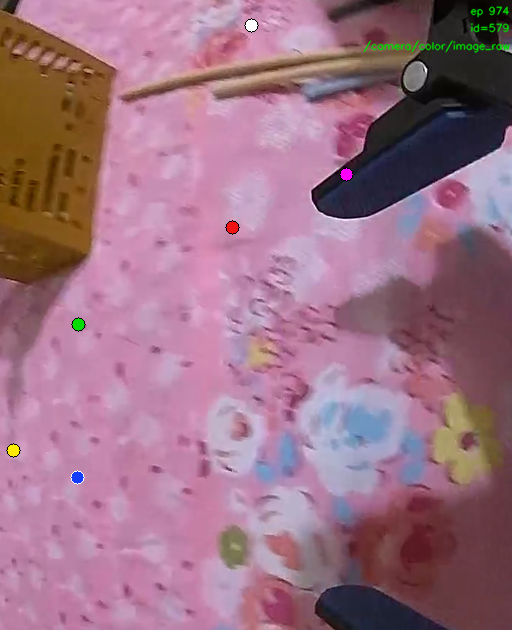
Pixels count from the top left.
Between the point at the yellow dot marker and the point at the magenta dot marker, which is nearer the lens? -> the point at the magenta dot marker
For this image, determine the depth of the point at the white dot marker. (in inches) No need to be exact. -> about 9 inches
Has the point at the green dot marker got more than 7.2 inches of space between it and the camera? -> yes
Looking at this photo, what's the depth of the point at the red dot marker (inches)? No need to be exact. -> about 8 inches
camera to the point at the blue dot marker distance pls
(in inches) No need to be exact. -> about 8 inches
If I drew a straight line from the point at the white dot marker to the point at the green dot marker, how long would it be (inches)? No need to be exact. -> about 8 inches
